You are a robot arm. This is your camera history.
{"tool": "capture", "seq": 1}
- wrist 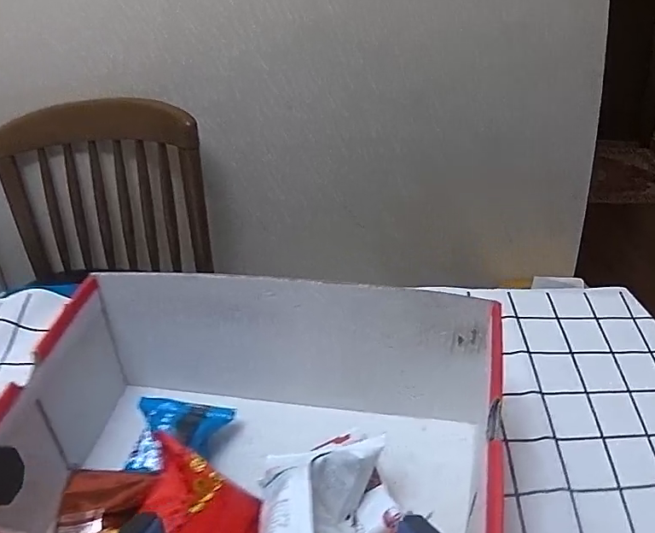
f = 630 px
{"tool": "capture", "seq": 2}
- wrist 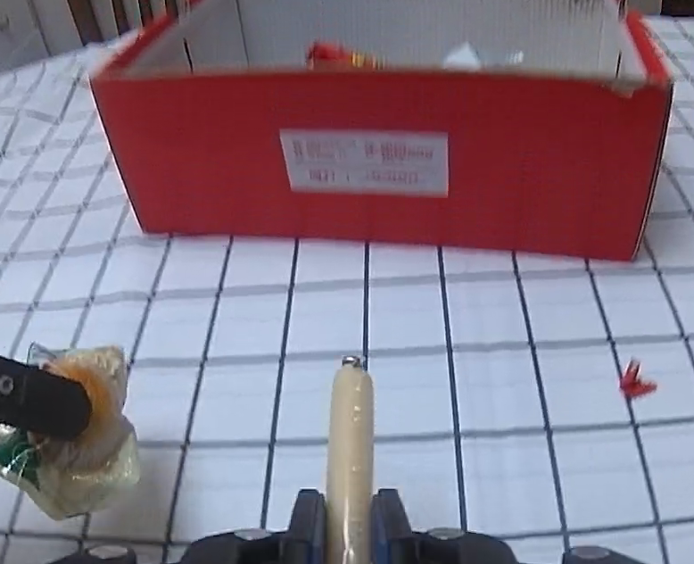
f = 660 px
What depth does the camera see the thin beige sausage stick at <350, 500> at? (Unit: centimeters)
Looks like 12.5 cm.
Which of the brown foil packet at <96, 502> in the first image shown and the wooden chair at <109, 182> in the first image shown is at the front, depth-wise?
That would be the brown foil packet.
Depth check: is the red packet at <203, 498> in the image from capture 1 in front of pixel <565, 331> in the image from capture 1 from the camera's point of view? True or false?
True
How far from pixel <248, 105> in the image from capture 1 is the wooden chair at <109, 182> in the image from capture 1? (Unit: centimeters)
It's about 30.5 cm.
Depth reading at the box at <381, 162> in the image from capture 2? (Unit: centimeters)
That's 31.1 cm.
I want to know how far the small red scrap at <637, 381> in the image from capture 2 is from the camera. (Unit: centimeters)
Estimated at 26.8 cm.
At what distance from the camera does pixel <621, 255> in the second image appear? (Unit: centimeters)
That's 32.2 cm.
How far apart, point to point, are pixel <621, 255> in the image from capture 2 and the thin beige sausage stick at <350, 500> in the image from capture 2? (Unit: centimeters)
My estimate is 24.9 cm.
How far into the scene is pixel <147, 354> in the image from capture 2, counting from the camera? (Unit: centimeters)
I'd estimate 31.3 cm.
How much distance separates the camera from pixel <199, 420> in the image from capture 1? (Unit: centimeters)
It's about 40.4 cm away.
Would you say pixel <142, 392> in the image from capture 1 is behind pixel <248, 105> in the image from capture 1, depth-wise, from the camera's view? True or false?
False
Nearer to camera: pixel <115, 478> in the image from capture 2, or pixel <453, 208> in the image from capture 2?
Pixel <115, 478> in the image from capture 2 is nearer the lens.
